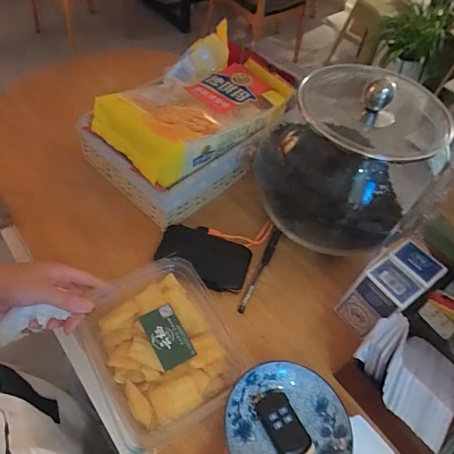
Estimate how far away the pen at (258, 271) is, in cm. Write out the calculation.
Edges: (278, 228), (240, 314)
Real span across the view ~ 12.9 cm
Apparent span = sqrt((278 - 240)**2 + (314 - 228)**2) = 94 px
Focal length ~ 380 px
Depth = focal length * real span / apparent span = 380 * 12.9 / 94 = 52.1 cm
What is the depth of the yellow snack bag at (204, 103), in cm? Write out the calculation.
Edges: (115, 150), (258, 63)
Real span across the view ~ 24.9 cm
Apparent span = sqrt((258 - 115)**2 + (150 - 63)**2) = 167 px
Depth = focal length * real span / apparent span = 380 * 24.9 / 167 = 56.7 cm
